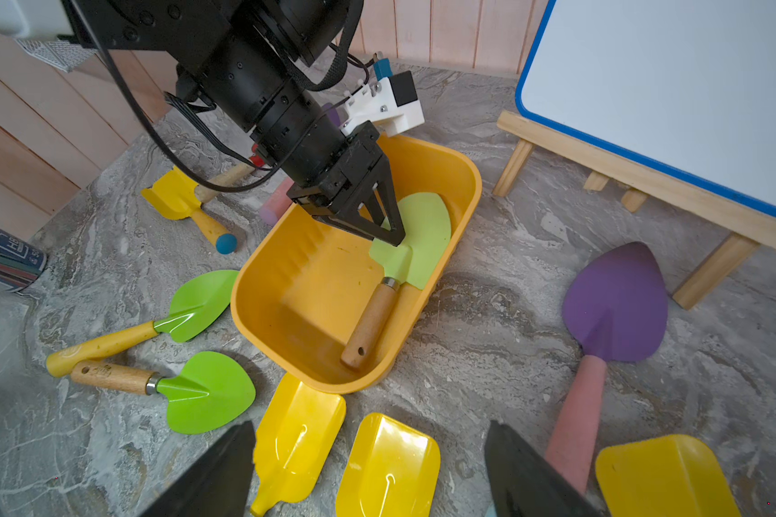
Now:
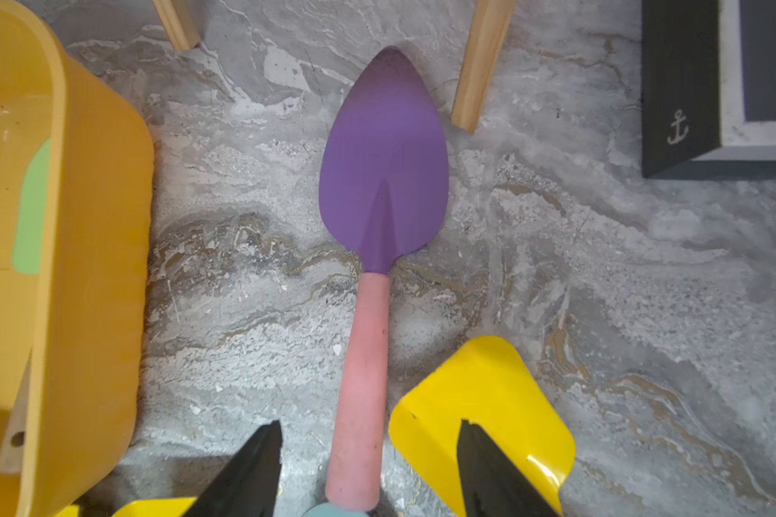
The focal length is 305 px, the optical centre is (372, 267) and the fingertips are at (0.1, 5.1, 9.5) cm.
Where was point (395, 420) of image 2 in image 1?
[600, 460]
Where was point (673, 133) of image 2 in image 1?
out of view
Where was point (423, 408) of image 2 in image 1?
[621, 467]
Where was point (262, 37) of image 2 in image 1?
[544, 206]
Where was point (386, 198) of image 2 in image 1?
[610, 320]
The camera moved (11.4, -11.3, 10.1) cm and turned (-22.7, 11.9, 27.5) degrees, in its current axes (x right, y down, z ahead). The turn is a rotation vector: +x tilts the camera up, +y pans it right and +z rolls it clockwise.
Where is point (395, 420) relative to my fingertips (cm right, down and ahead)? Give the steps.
Match in image 1: (600, 460)
Lens distortion: small
Without the rotation = (600, 460) rotated by (22.7, -11.9, -27.5) degrees = (524, 226)
Shift in y = 226 − 420 = -194 px
Pixels from centre = 226 − 267 = -41 px
Depth = (focal length × move down − pixels from centre × move ahead) ÷ shift = (305 × (-11.3) − (-41) × 10.1) ÷ (-194) = (-3446.5 − (-414.1)) ÷ (-194) = -3032.4 ÷ (-194) = 15.6 cm
Right of the camera ≈ 1.2 cm
Down from the camera ≈ 7.4 cm
From the fingertips = (right, down, depth) − fingertips = (1.2, 7.4, 15.6) − (0.1, 5.1, 9.5) = (1.1, 2.3, 6.1) cm
If I closed now, would that point be between the fingertips? no
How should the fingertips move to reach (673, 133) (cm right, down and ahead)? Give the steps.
Match in image 1: out of view, so can't triangulate
Depth by eye ≈ 14.4 cm
Right of the camera ≈ 14.3 cm
Down from the camera ≈ -5.9 cm
From the fingertips = (right, down, depth) − fingertips = (14.3, -5.9, 14.4) − (0.1, 5.1, 9.5) = (14.2, -11.0, 4.9) cm
If I closed now, would that point be between the fingertips? no
